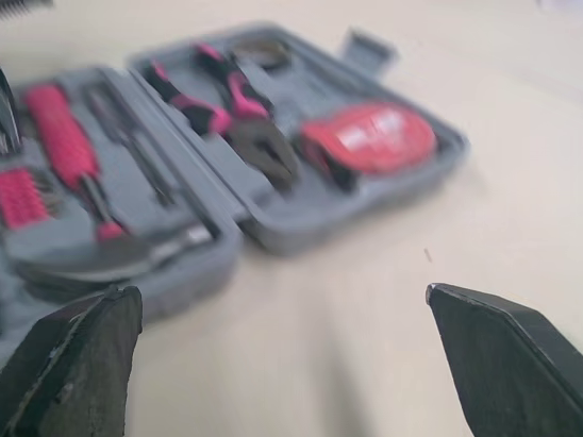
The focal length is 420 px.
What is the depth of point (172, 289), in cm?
15.6
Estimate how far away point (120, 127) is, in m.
0.233
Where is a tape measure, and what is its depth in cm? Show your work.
Location: (369, 138)
Edge pixels: (309, 161), (427, 121)
Size in the image = √((427 − 309)² + (161 − 121)²) = 125 px
Actual size ≈ 6.3 cm
Depth = focal length × actual size / size in the image = 420 × 6.3 / 125 = 21.2 cm
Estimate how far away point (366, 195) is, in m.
0.187
